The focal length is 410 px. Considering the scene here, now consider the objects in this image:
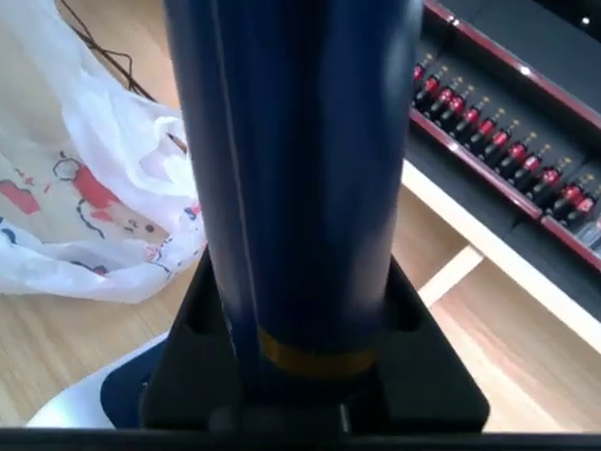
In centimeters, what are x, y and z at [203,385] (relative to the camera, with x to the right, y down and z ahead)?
(-1.7, 2.7, 6.8)

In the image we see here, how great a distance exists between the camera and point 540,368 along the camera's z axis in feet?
1.336

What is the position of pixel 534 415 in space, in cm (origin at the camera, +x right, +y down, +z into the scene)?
(22.2, 18.2, 41.5)

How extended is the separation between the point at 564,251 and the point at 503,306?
1659 millimetres

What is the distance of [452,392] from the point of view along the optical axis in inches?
2.76

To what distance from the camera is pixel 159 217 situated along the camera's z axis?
310 millimetres

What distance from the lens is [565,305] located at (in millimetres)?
371

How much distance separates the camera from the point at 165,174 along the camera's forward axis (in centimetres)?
31.6

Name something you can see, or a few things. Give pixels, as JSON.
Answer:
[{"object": "blue tube", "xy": [294, 176]}, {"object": "bag", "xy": [49, 214]}]

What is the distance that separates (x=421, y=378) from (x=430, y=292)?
0.369m

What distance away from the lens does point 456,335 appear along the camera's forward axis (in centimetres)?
43.7

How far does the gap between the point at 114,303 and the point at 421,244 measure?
315 mm

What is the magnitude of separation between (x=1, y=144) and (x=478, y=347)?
0.448 m

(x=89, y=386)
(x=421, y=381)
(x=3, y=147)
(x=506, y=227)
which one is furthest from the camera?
(x=506, y=227)

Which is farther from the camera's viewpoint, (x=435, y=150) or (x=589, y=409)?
(x=435, y=150)

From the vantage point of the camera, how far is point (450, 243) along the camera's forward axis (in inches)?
16.64

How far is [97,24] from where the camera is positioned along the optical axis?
60.1 centimetres
